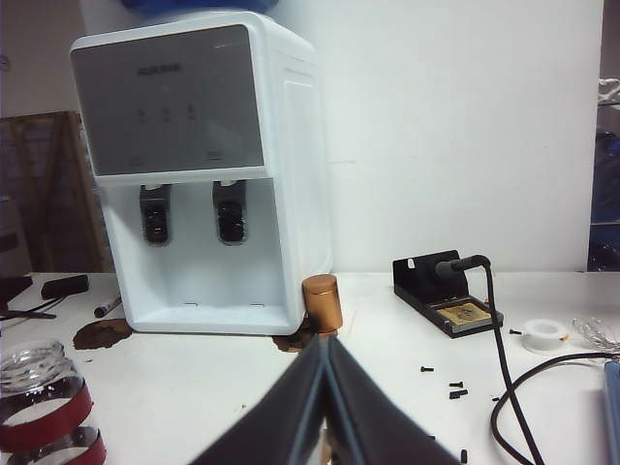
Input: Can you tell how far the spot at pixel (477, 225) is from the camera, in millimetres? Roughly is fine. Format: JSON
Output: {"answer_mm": 742}
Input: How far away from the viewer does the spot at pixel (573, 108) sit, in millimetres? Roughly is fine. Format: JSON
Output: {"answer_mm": 667}
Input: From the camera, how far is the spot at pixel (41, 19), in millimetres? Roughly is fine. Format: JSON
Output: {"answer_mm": 2044}
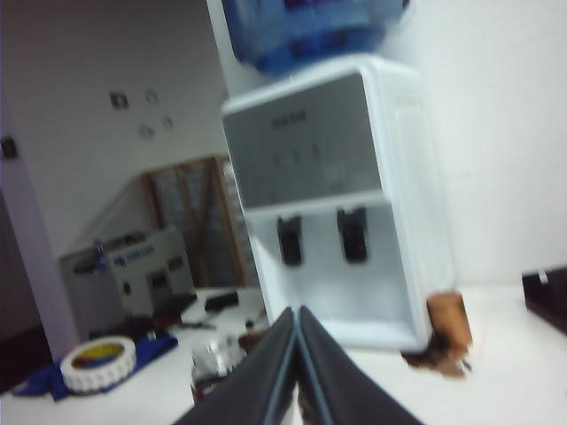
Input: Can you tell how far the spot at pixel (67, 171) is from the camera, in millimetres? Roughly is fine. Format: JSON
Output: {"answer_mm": 2111}
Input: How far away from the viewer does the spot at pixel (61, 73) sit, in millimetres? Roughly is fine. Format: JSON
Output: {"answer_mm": 2112}
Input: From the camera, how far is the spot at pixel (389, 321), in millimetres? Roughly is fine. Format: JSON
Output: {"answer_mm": 606}
